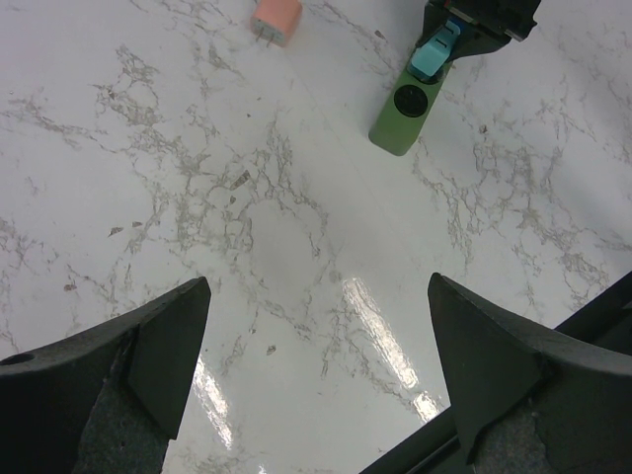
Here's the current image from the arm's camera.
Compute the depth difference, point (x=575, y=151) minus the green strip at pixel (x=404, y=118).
Around 6.3 cm deeper.
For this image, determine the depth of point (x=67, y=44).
That's 38.6 cm.
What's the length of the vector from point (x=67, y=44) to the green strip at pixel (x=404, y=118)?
Approximately 34.8 cm.
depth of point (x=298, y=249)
It's 38.5 cm away.
